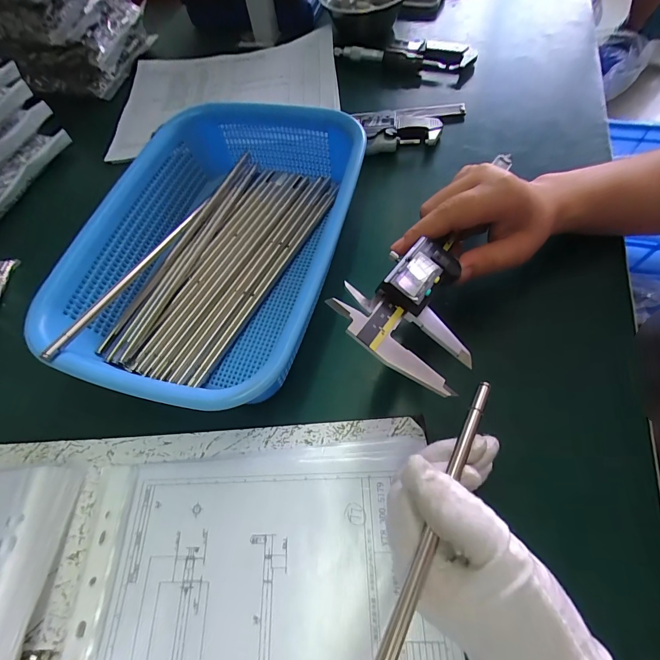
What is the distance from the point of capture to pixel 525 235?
23.9 centimetres

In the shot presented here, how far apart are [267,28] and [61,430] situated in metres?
0.571

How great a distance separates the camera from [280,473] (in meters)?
0.250

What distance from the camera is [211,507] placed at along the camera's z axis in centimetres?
24.7

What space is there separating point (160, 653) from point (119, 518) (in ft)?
0.276

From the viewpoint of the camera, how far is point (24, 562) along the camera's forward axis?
22.3cm

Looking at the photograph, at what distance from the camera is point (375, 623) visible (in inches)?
8.13

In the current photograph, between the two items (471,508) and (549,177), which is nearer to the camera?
(471,508)

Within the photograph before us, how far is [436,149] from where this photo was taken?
38.6cm

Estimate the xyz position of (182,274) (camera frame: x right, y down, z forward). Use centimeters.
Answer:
(-13.5, -5.1, 32.4)

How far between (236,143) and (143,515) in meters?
0.349

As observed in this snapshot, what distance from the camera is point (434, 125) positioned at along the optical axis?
39.1 cm

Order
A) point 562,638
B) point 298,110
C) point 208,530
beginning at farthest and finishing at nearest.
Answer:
1. point 298,110
2. point 208,530
3. point 562,638

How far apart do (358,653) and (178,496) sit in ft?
0.490

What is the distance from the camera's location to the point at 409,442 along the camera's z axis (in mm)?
250

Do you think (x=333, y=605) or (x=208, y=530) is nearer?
(x=333, y=605)

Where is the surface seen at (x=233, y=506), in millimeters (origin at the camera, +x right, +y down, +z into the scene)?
(-67, 122, 245)

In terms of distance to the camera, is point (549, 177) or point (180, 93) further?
point (180, 93)

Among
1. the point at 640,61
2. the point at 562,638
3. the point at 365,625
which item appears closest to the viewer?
the point at 562,638

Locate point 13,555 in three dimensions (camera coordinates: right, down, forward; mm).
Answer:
(-196, 140, 221)

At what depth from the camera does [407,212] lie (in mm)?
432

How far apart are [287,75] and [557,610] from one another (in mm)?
554

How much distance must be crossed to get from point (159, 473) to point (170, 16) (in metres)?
0.624
